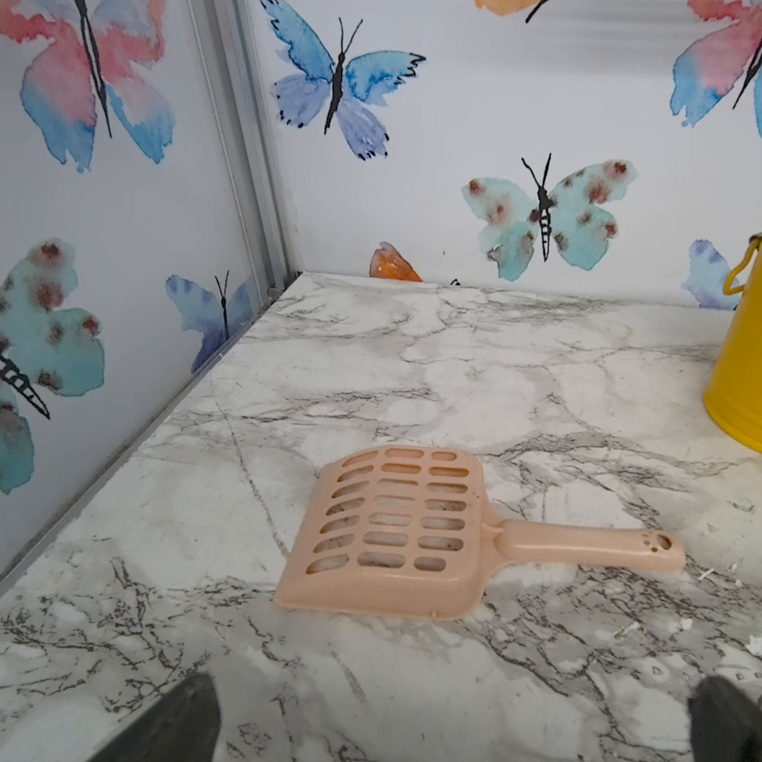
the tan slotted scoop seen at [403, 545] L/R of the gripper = left
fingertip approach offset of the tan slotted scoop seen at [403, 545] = 4 inches
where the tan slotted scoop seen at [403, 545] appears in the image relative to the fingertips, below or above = above
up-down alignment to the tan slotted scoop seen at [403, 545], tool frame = down: 2 inches
